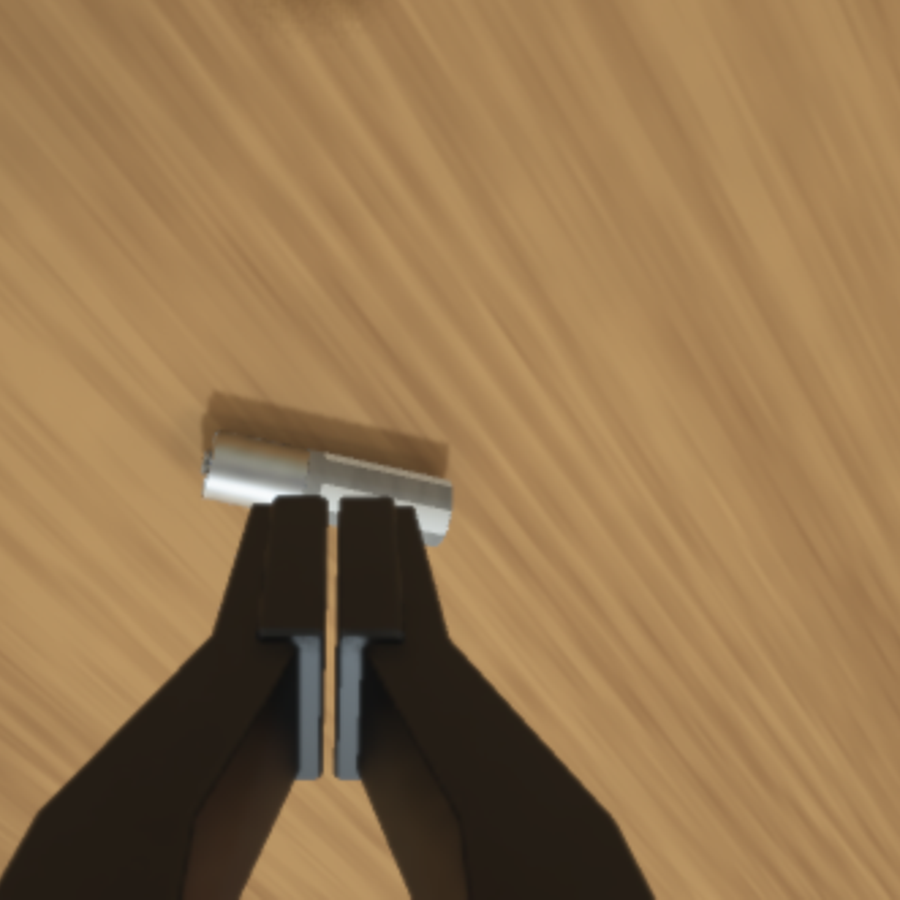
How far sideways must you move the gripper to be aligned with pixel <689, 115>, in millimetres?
63 millimetres right
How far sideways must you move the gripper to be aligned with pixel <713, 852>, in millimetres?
102 millimetres right
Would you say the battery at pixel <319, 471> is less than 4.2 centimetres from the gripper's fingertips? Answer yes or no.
No
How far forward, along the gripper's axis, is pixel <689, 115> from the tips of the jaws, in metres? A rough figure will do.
Approximately 0.09 metres
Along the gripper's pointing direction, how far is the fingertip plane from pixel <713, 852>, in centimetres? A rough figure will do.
Approximately 9 centimetres
